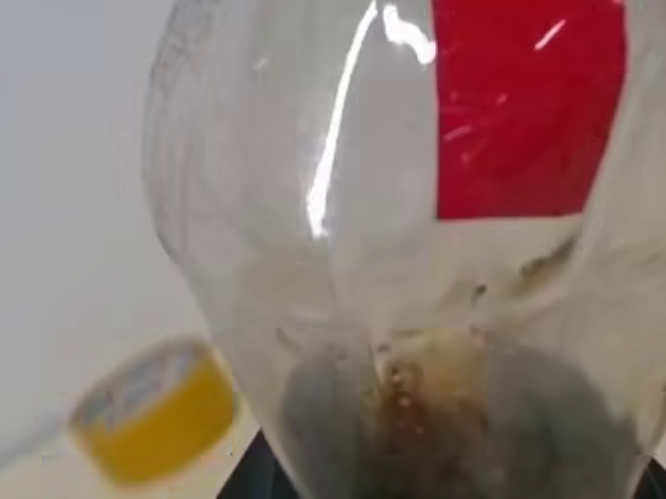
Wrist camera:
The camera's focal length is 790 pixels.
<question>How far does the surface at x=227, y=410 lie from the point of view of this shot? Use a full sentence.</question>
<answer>In camera coordinates, the surface at x=227, y=410 has a depth of 38.5 cm.</answer>
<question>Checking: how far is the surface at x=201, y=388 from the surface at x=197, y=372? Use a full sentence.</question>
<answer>The segment joining the surface at x=201, y=388 and the surface at x=197, y=372 has a length of 0.8 cm.</answer>
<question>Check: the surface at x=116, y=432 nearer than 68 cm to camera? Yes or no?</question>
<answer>Yes</answer>
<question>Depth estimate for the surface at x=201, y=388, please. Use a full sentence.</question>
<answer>From where the picture was taken, the surface at x=201, y=388 is about 38.0 cm away.</answer>
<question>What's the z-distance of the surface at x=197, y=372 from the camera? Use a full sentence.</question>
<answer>From where the picture was taken, the surface at x=197, y=372 is about 38.0 cm away.</answer>
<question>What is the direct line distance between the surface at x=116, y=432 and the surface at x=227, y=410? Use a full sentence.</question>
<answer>The direct distance between the surface at x=116, y=432 and the surface at x=227, y=410 works out to 5.8 cm.</answer>
